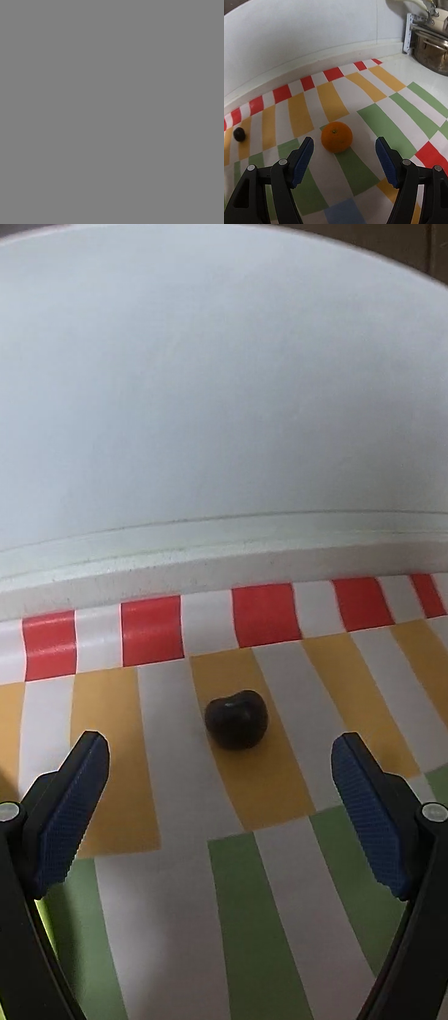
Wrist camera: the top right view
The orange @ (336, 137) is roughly 4 cm across.
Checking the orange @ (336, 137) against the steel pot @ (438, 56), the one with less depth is the orange.
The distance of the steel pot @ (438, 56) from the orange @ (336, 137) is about 37 cm.
